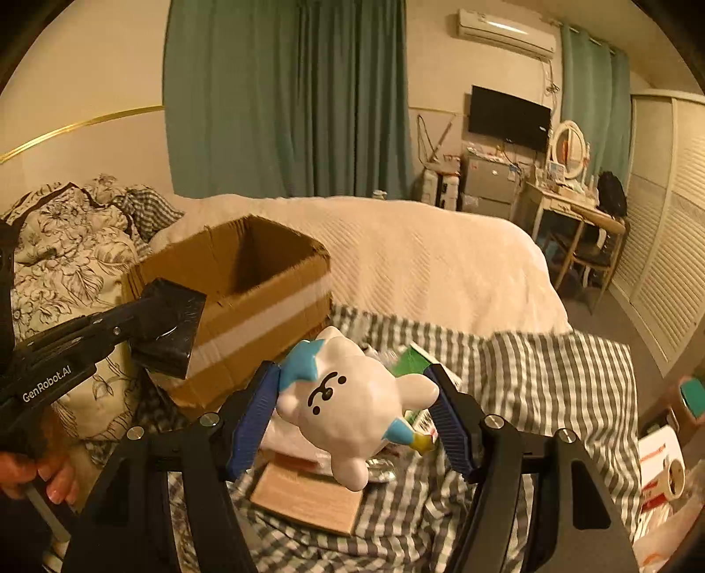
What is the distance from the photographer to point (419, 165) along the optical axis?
2132 mm

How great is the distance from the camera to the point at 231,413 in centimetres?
7.8

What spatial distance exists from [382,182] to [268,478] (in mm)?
2424

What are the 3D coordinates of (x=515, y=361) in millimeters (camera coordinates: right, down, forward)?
(210, 84, 298)

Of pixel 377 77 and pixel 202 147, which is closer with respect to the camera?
pixel 202 147

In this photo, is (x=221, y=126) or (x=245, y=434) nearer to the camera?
(x=245, y=434)

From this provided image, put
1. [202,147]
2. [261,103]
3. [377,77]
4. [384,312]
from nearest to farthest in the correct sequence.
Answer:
[384,312]
[202,147]
[261,103]
[377,77]

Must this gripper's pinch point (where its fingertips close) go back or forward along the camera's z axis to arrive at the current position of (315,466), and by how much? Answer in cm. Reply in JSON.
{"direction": "forward", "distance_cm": 10.0}

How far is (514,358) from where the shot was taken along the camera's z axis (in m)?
0.303

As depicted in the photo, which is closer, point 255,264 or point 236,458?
point 236,458

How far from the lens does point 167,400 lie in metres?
0.303

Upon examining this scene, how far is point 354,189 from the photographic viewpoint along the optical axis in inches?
96.50

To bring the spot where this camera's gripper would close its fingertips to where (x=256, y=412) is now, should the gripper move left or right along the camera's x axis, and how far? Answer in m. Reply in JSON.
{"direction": "left", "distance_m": 0.035}

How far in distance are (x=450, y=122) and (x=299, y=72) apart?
1388mm

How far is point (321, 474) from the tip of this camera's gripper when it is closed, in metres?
0.178

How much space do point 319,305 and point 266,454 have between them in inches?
8.69

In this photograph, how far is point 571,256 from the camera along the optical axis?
1.336 meters

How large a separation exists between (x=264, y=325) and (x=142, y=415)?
23.4cm

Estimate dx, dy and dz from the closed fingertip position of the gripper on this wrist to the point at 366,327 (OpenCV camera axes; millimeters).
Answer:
(22, 15, 311)

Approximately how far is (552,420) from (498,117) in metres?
2.378

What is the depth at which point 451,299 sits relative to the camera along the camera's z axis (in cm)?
48.9

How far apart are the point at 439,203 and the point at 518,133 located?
101.4 cm

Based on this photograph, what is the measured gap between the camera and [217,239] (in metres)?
0.451

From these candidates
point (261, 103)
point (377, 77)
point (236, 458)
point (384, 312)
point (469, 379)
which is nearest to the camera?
point (236, 458)

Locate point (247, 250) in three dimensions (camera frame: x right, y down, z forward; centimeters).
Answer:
(-20.8, -9.1, 51.0)

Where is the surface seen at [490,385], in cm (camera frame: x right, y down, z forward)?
(16.5, 10.7, 28.3)

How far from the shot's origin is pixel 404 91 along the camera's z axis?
1781 mm
